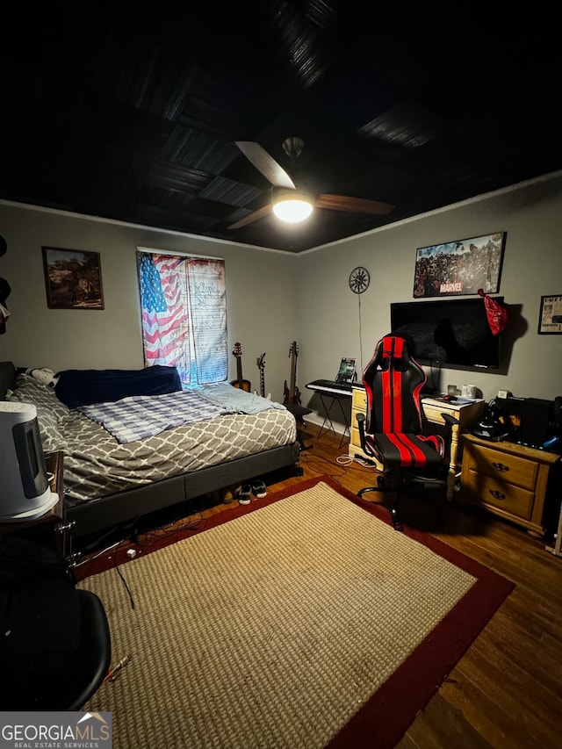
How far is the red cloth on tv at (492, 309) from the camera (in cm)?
248.6
